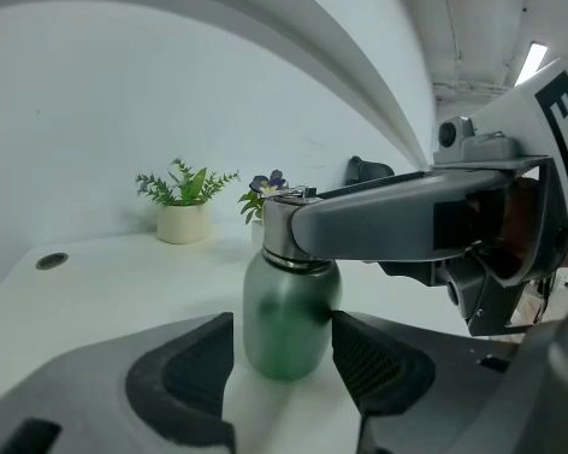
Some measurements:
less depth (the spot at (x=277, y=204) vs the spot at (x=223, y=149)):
the spot at (x=277, y=204)
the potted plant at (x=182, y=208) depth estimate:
13.1 inches
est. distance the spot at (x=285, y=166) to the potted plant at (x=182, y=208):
16.5 inches
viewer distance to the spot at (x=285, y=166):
25.4 inches
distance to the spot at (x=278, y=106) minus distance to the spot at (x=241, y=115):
2.9 inches
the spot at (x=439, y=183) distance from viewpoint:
2.2 inches
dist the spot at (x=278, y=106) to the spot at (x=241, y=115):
6.0 inches
